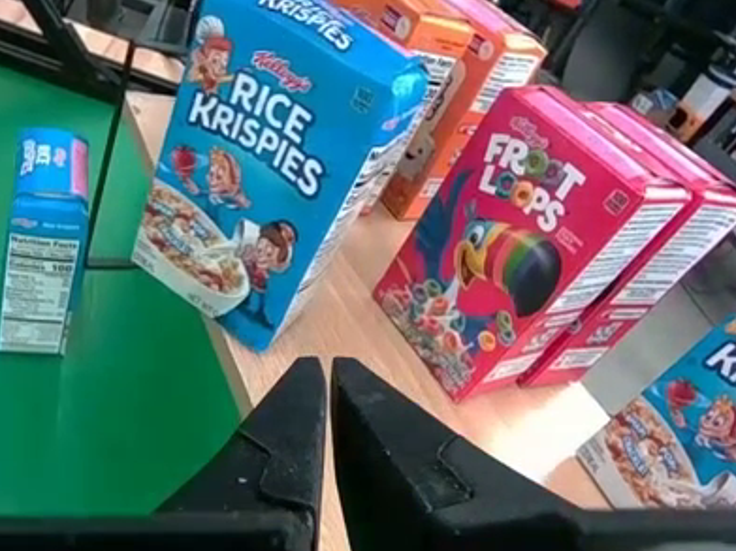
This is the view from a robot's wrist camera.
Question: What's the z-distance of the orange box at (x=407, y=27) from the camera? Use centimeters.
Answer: 29.6 centimeters.

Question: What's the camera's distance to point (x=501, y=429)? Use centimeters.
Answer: 28.6 centimeters.

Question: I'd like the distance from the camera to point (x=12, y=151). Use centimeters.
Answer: 50.5 centimeters.

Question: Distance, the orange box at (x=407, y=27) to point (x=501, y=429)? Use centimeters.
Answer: 19.1 centimeters.

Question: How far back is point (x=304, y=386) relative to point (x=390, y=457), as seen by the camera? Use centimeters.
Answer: 2.0 centimeters.

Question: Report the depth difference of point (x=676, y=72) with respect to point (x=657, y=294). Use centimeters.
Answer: 395.2 centimeters.

